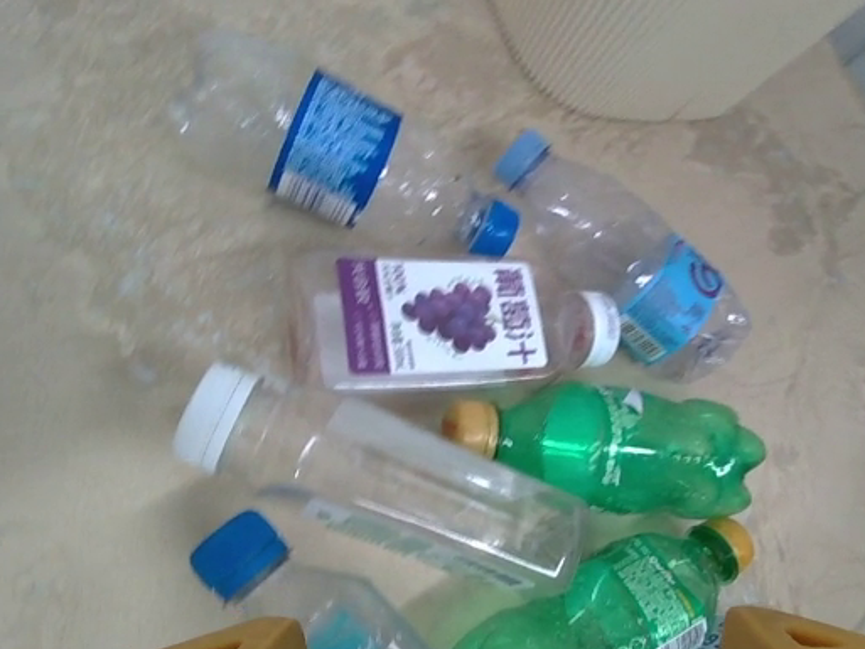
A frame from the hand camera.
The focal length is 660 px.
<question>A speaker who always confuses left and right asks for 'the right one' of the blue-capped bottle at column 601, row 235 and the grape-label bottle at column 380, row 324 in this picture. Which do they actually want, the blue-capped bottle at column 601, row 235 or the grape-label bottle at column 380, row 324? Format: JSON</question>
<answer>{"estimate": "the grape-label bottle"}</answer>
<question>Would panning the wrist camera slightly left bring the blue-capped bottle at column 601, row 235 nearer the image centre? Format: JSON</question>
<answer>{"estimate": "no"}</answer>
